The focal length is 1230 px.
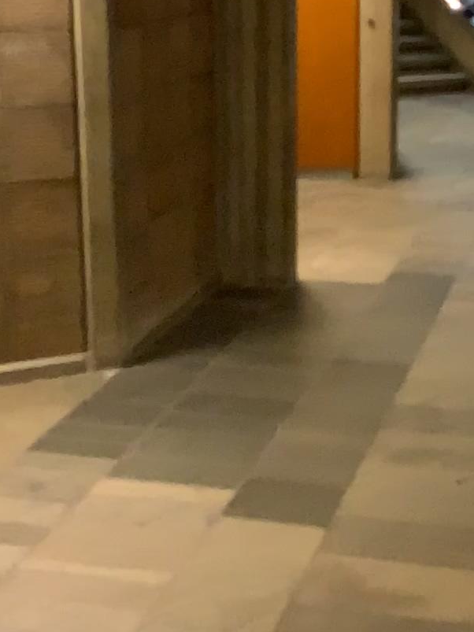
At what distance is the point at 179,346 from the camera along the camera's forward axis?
4693 mm

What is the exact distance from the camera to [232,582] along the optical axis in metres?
3.08

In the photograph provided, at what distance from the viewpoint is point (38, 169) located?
4266 mm

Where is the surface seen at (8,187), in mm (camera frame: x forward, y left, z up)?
(4243, 769, 438)

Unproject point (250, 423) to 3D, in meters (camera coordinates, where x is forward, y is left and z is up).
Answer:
(4.00, -0.05, -0.34)

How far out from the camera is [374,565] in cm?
313

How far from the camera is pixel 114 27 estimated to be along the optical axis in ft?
14.0

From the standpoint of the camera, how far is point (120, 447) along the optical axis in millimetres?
3846

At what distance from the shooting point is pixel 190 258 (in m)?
4.95

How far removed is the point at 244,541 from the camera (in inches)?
129

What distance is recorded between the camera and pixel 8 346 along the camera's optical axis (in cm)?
441
